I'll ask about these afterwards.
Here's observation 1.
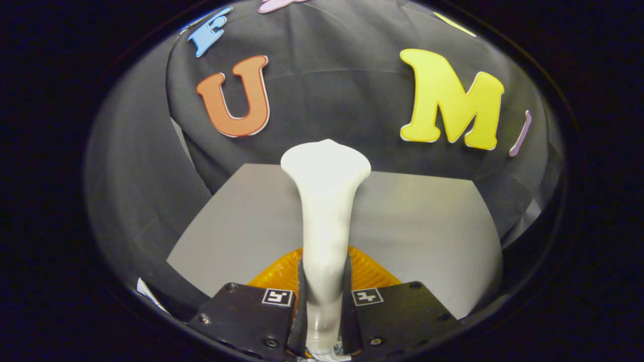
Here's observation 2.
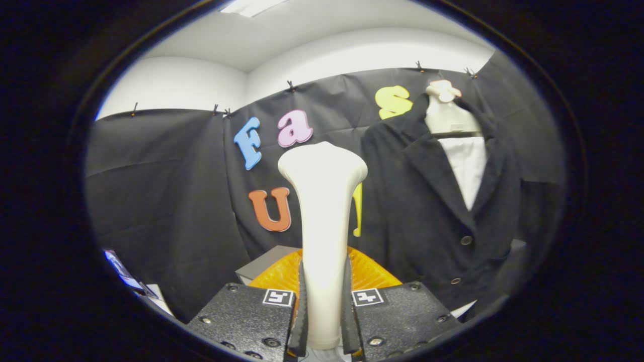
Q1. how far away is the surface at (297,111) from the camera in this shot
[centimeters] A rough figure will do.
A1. about 80 centimeters

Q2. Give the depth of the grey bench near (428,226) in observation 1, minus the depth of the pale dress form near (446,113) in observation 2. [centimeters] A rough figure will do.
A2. -8 centimeters

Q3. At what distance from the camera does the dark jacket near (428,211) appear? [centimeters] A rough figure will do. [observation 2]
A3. about 24 centimeters

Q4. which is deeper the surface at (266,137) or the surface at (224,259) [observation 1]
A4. the surface at (266,137)

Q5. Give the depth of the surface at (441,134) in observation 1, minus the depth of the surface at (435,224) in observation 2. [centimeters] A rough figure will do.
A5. 12 centimeters

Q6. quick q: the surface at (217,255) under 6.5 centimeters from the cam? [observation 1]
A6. no

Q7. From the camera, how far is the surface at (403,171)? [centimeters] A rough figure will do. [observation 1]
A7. about 47 centimeters

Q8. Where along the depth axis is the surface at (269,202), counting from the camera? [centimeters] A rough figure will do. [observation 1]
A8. about 22 centimeters

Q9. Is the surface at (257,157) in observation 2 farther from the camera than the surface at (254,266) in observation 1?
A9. yes

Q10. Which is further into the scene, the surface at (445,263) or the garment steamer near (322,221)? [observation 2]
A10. the surface at (445,263)

